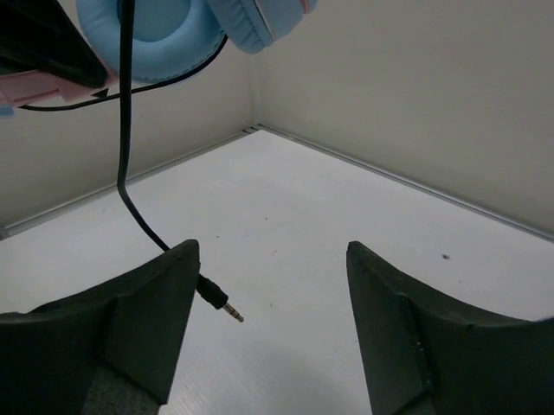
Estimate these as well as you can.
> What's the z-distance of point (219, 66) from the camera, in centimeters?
85.4 centimeters.
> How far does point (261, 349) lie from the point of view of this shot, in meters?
0.402 meters.
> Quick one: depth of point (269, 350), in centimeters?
40.1 centimeters.
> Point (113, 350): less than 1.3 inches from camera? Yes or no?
No.
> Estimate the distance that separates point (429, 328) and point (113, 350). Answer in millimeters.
67 millimeters.
